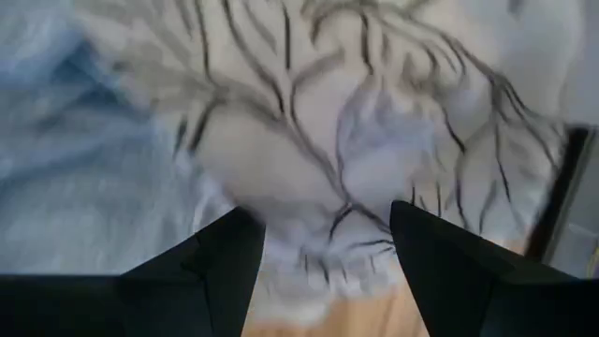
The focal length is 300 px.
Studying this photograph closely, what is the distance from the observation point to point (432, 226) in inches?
3.27

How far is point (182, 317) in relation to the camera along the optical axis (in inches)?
2.01

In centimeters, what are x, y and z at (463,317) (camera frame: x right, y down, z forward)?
(3.7, 3.4, 6.8)

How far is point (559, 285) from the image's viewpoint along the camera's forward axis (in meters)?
0.045

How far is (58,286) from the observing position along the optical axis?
0.035 meters

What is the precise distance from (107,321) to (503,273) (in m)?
0.067

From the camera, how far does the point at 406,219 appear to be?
0.094 metres

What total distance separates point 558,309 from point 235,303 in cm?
6.6

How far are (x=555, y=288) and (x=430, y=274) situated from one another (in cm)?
3.6

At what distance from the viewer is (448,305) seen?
73 millimetres

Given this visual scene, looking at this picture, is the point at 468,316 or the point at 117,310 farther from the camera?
the point at 468,316

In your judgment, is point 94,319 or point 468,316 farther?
point 468,316

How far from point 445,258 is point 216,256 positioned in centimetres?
5.5

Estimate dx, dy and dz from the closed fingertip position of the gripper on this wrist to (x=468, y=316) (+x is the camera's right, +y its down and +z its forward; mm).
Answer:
(27, 14, -43)

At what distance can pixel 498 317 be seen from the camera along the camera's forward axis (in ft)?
0.188

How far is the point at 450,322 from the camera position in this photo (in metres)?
0.073

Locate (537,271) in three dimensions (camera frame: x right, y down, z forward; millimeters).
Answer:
(48, 20, 60)

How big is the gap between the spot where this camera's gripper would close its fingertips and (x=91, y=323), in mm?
81

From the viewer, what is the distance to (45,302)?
0.035 metres

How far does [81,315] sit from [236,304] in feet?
0.156

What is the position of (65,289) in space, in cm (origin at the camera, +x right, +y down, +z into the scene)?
(-2.7, 1.4, 3.5)

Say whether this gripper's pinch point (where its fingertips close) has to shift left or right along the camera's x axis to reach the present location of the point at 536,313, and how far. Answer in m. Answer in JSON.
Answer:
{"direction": "right", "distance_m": 0.028}
